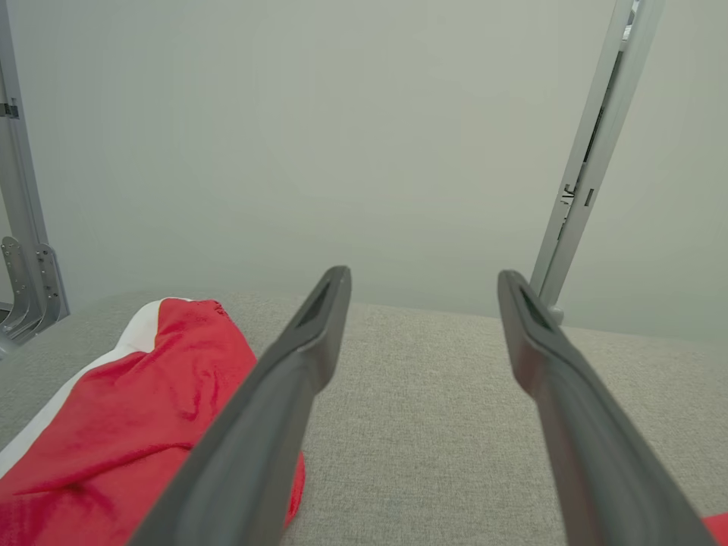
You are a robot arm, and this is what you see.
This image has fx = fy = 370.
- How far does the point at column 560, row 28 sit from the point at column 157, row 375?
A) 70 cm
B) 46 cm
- A)
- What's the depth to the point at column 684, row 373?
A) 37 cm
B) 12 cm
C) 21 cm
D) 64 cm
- A)
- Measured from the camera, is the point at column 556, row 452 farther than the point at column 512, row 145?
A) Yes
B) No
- B)
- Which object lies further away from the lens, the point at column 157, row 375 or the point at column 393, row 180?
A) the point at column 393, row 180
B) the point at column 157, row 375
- A)
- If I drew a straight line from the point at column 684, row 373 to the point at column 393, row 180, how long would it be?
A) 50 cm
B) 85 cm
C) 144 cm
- A)
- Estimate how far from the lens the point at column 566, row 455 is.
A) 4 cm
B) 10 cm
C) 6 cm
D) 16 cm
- C)
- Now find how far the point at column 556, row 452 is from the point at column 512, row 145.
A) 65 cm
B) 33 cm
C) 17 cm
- A)
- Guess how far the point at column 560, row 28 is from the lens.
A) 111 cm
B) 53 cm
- B)
